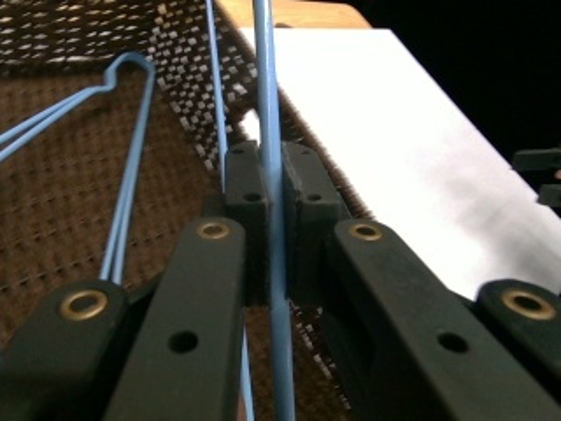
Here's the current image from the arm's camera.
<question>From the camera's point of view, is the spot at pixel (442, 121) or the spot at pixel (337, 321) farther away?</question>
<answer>the spot at pixel (442, 121)</answer>
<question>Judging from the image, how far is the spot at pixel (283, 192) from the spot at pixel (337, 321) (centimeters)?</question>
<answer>approx. 3.7 centimeters</answer>
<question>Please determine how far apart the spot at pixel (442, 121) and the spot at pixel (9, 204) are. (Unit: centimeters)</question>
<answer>approx. 61.2 centimeters</answer>
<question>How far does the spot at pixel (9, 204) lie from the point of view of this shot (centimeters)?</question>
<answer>approx. 23.6 centimeters</answer>
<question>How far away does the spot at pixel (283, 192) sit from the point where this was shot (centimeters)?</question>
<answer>approx. 10.4 centimeters</answer>
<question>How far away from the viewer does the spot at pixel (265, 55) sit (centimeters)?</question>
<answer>approx. 11.2 centimeters</answer>
